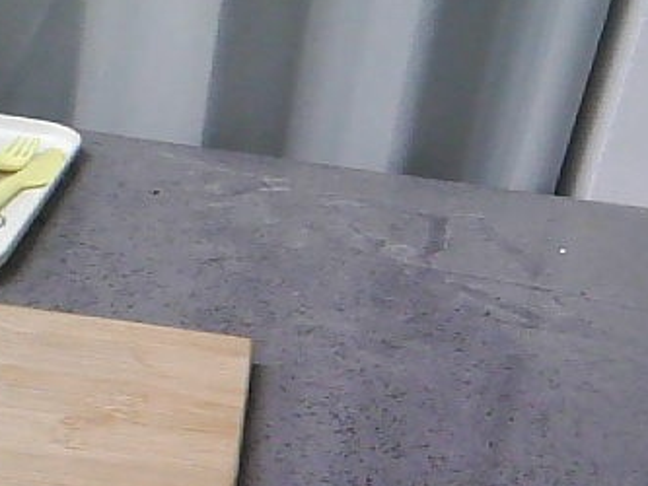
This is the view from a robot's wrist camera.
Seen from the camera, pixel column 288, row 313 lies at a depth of 21.2 inches.
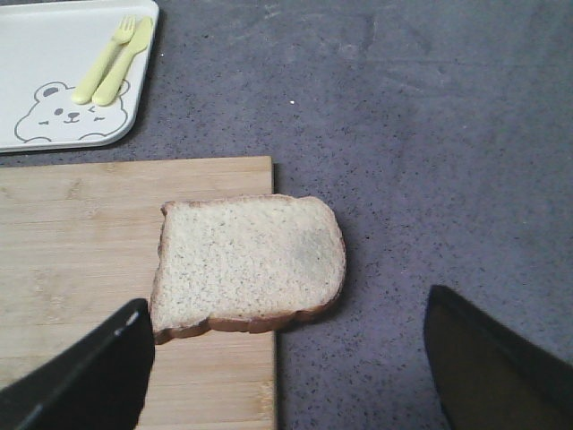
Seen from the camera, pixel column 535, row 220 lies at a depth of 14.5 inches.
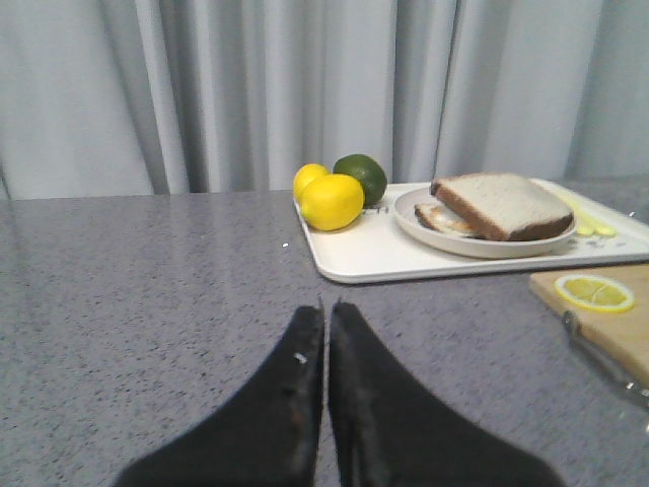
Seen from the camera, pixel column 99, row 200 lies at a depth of 26.8 inches.
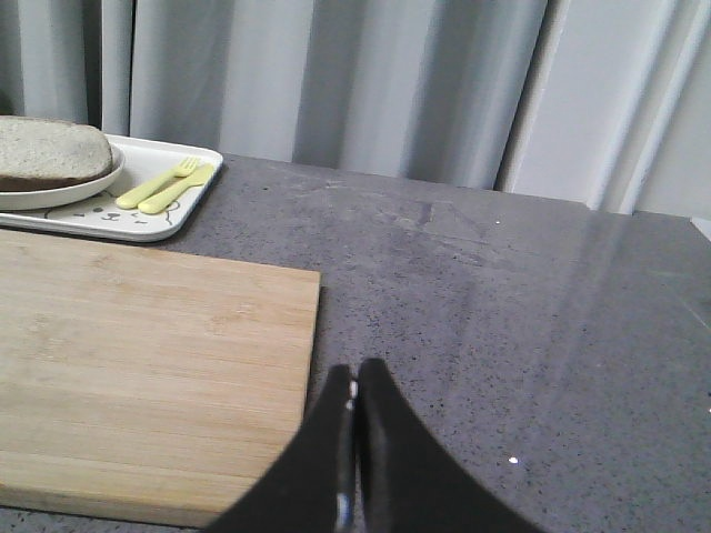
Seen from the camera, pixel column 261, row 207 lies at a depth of 24.6 inches.
